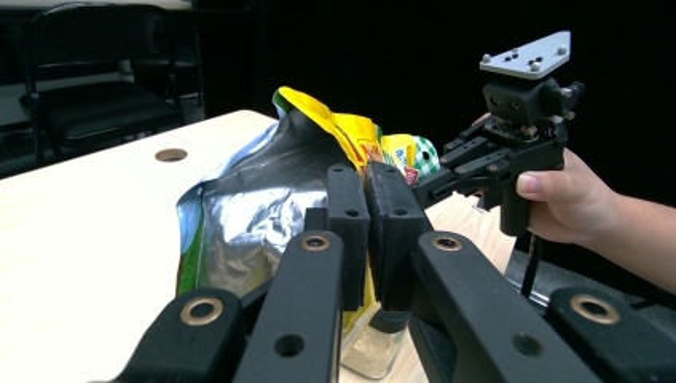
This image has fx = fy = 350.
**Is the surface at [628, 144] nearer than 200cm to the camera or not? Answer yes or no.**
Yes.

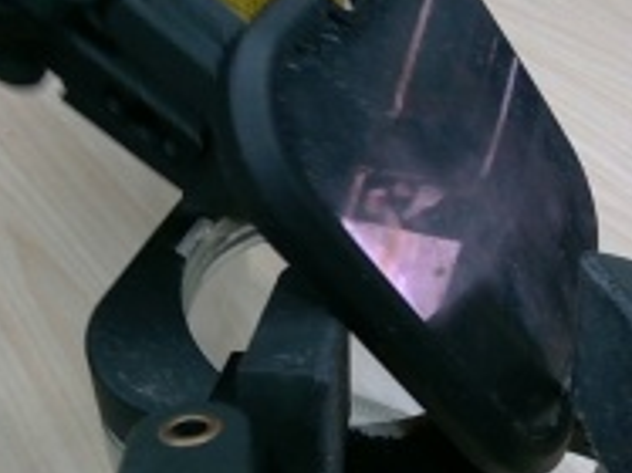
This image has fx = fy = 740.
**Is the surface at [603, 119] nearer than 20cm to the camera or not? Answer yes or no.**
No.

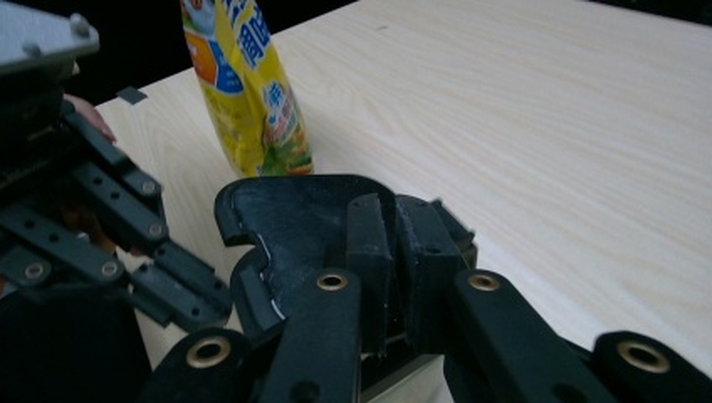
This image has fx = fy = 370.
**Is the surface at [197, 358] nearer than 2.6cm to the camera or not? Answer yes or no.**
No.

